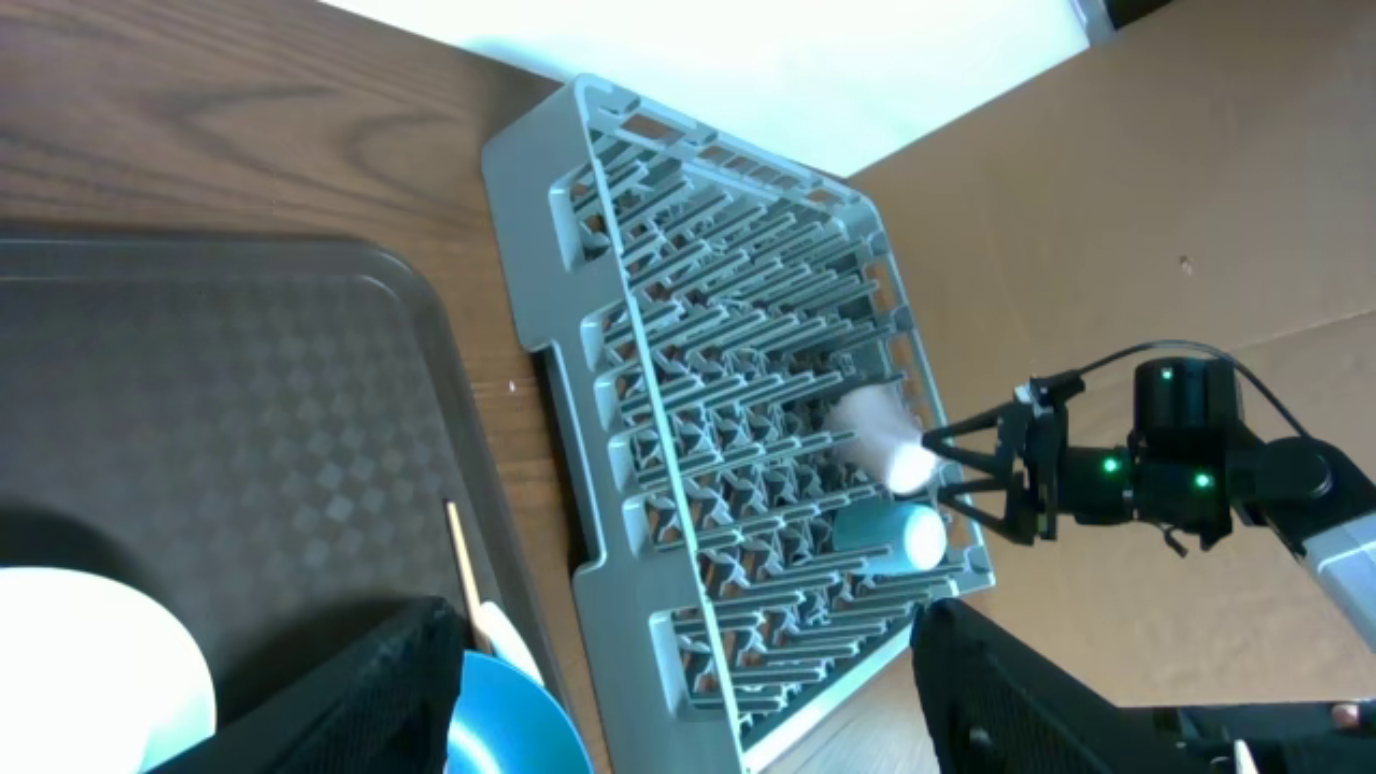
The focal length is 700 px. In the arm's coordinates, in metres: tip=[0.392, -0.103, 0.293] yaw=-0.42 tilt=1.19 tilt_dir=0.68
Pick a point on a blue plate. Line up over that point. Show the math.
Blue plate: at (512, 734)
Spot straight below the gripper: (120, 721)
Error right in the picture ≈ 0.168 m
Error up in the picture ≈ 0.003 m
Picture right, in the arm's axes = (cos(yaw), sin(yaw)) = (cos(-0.42), sin(-0.42)) = (0.913, -0.408)
Picture up, in the arm's axes = (-sin(yaw), cos(yaw)) = (0.408, 0.913)
Move = error right × picture right + error up × picture up = 0.168 × (0.913, -0.408) + 0.003 × (0.408, 0.913) = (0.155, -0.066) m
Goal = tip + move = (0.392, -0.103) + (0.155, -0.066) = (0.547, -0.169) m
Distance to move = √(0.155² + (-0.066)²) = 0.168 m
Already lined up (within 0.02 m)? 0.168 ≥ 0.02, so no
